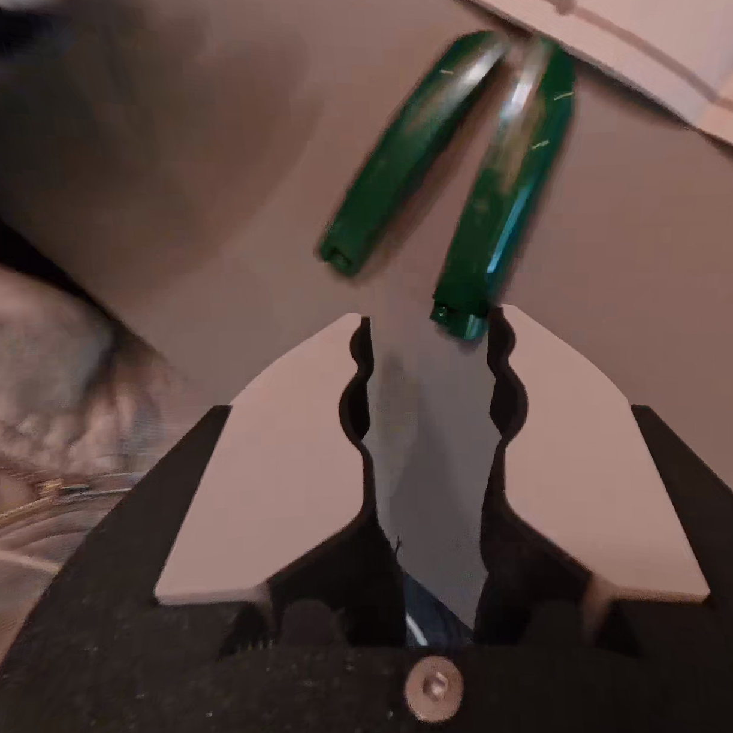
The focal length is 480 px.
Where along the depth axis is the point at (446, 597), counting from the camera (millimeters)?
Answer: Approximately 169 mm
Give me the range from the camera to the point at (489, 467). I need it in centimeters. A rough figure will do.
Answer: Approximately 15 cm
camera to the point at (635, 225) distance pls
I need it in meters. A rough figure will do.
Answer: Approximately 0.12 m
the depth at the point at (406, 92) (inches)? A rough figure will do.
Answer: Approximately 6 in
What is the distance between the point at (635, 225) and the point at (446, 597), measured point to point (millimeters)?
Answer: Approximately 136 mm
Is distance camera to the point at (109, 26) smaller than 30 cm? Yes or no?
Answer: Yes
